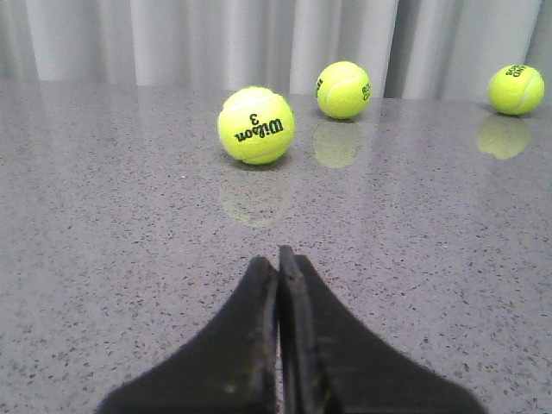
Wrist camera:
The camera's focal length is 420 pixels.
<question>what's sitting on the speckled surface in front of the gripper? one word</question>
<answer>balls</answer>
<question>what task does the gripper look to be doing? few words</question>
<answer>picking up tennis balls</answer>
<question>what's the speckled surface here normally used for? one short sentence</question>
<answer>It's normally used as a counter or tabletop for putting things on.</answer>
<question>How far off is the spot at 193,153 from the Wilson ball at 256,125 in cm?</question>
<answer>8.9 centimeters</answer>
